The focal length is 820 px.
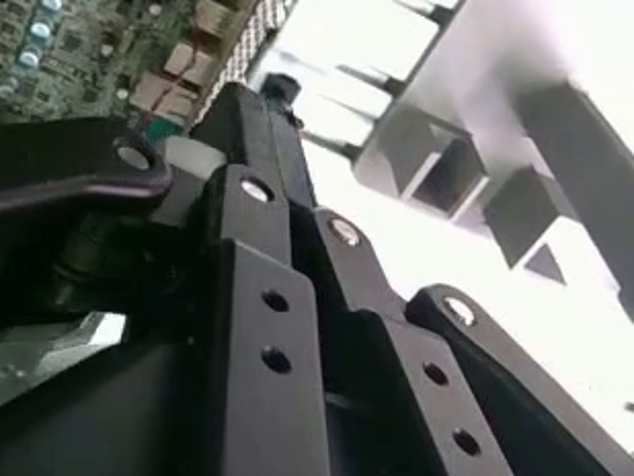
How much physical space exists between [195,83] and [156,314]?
0.755 feet

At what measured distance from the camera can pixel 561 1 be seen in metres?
0.366

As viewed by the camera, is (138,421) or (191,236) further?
(191,236)

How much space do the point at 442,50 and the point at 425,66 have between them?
0.010 m

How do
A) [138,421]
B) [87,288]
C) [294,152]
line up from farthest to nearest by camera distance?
1. [294,152]
2. [87,288]
3. [138,421]

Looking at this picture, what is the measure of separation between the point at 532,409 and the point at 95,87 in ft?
0.938

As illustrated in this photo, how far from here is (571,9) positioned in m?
0.369

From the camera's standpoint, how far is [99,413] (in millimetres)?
77

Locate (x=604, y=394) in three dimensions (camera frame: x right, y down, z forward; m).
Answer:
(0.171, 0.094, 0.529)

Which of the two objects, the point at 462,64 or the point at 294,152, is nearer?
the point at 294,152

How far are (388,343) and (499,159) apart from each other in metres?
0.325

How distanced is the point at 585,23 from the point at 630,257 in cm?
12.1

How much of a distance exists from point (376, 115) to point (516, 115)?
0.065 metres

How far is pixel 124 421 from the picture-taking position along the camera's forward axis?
0.078 meters

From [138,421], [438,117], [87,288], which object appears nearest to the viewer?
[138,421]

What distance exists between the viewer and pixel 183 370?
8.9 centimetres

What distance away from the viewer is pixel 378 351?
0.334 feet

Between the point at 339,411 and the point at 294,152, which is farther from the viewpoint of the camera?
the point at 294,152

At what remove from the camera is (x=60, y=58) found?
344mm

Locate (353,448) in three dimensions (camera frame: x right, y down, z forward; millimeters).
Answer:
(4, 23, 93)

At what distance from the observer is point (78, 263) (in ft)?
0.355

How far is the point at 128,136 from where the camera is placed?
0.383 feet

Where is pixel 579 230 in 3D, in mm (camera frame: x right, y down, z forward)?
(132, -5, 441)
